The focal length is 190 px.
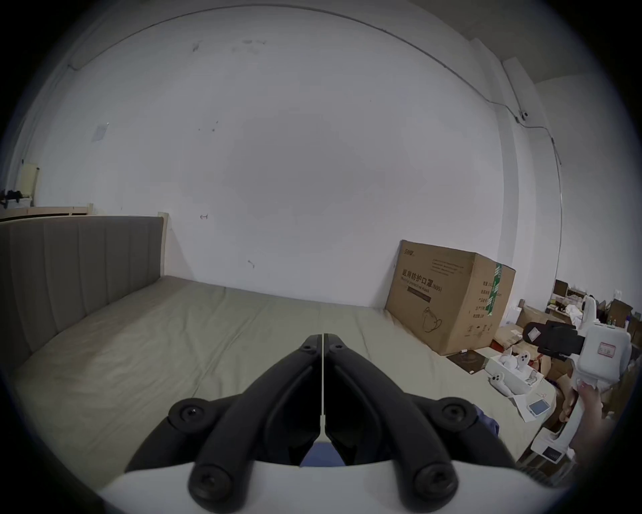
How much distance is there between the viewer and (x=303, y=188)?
1.049 m

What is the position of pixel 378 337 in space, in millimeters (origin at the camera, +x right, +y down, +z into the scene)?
(270, 373, 821)

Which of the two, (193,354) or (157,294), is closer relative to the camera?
(193,354)

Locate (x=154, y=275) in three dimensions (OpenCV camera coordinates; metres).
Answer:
(-0.953, 0.103, 0.811)

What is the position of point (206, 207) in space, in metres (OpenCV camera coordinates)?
(-0.669, -0.292, 0.951)

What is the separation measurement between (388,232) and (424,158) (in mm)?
666

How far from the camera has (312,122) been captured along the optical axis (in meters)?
0.988

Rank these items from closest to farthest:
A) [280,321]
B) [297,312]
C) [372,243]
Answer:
[280,321]
[297,312]
[372,243]

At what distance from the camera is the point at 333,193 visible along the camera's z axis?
3.571 feet

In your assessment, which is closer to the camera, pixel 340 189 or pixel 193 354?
pixel 193 354

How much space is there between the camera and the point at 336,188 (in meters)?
1.087

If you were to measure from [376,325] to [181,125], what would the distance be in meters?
1.717

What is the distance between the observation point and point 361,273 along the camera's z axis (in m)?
1.206

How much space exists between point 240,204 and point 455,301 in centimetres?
121.3

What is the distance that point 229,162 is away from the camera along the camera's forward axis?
3.072ft

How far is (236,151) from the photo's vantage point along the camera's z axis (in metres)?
0.933

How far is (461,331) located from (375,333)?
43.4 cm

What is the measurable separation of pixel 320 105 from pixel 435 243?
49.95 inches

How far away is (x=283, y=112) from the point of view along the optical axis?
94.2cm

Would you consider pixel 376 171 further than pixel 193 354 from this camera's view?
Yes

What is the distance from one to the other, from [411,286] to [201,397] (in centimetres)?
111.6

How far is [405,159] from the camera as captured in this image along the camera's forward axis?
113.5 cm

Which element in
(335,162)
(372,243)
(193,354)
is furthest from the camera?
(372,243)
